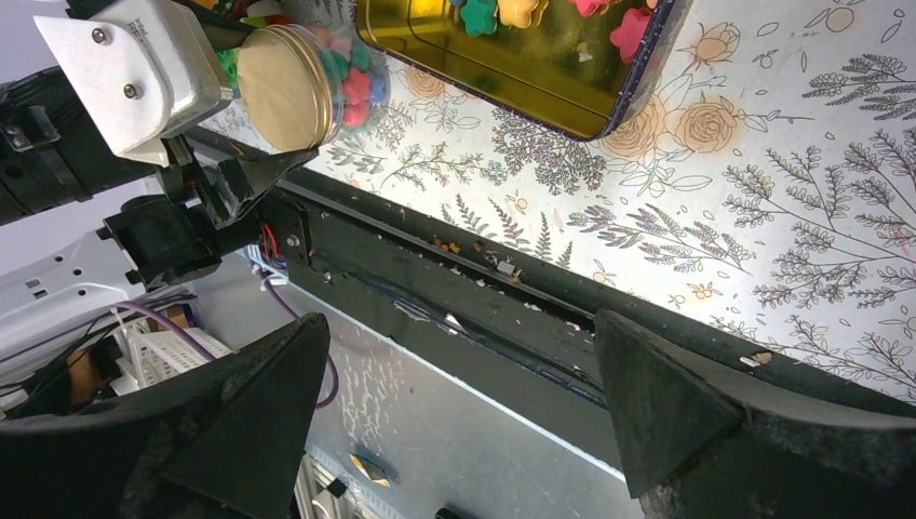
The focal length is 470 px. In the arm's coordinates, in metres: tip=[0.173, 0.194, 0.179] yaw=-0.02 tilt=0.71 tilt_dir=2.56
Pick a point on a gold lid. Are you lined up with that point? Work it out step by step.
Gold lid: pixel (281, 89)
Going straight down, the gripper lands at: (639, 175)
Error right in the image ≈ -0.220 m
Error up in the image ≈ 0.039 m
Image right, in the arm's axes = (cos(yaw), sin(yaw)) = (cos(-0.02), sin(-0.02)) = (1.000, -0.020)
Image up, in the arm's axes = (-sin(yaw), cos(yaw)) = (0.020, 1.000)
Move = error right × image right + error up × image up = -0.220 × (1.000, -0.020) + 0.039 × (0.020, 1.000) = (-0.219, 0.043) m
Goal = tip + move = (0.173, 0.194) + (-0.219, 0.043) = (-0.046, 0.237) m
Length of the move = √((-0.219)² + 0.043²) = 0.223 m
Lined up (within 0.02 m)? 0.223 ≥ 0.02, so no
